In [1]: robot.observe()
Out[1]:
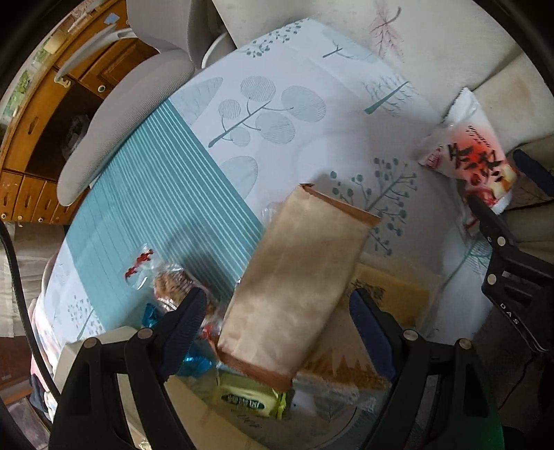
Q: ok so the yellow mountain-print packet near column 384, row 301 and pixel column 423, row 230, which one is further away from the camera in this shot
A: pixel column 423, row 230
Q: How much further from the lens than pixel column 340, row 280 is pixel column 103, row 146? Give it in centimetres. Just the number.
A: 4.5
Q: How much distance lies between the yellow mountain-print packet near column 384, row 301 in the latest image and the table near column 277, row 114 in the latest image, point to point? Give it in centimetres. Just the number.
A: 16.4
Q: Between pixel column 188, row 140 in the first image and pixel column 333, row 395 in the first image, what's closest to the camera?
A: pixel column 333, row 395 in the first image
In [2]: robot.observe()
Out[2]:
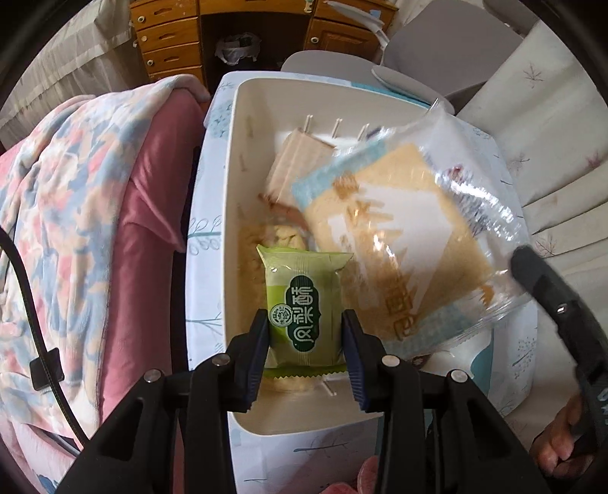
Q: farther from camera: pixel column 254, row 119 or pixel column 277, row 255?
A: pixel column 254, row 119
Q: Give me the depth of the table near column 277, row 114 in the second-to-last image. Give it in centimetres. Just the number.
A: 15.8
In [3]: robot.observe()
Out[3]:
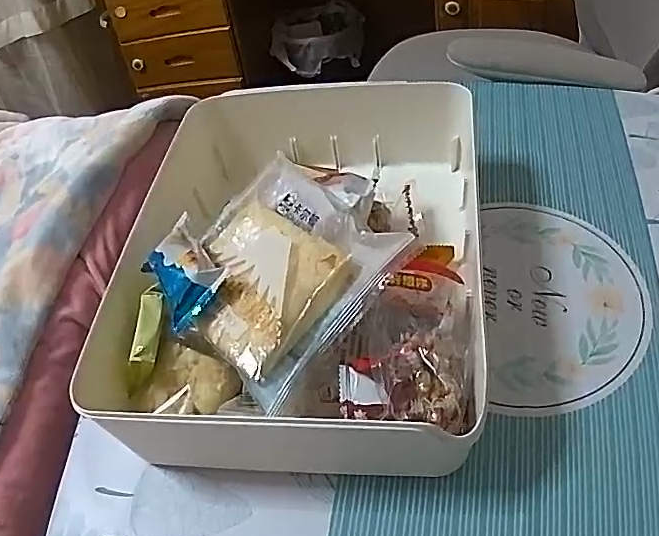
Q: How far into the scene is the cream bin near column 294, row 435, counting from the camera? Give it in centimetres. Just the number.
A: 32.7
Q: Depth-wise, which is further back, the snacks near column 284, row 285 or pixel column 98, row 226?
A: pixel column 98, row 226
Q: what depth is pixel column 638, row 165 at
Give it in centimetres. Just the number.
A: 53.0
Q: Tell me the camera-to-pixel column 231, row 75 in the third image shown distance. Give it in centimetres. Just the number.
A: 155.1
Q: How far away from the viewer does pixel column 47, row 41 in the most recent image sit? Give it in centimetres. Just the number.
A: 140.9
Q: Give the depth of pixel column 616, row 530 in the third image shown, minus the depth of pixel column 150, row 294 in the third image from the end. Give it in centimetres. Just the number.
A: 15.3
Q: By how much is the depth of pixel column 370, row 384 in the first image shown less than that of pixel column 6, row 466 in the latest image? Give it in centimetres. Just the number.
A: 46.8
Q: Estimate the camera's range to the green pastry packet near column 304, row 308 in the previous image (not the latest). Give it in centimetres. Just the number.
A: 10.9
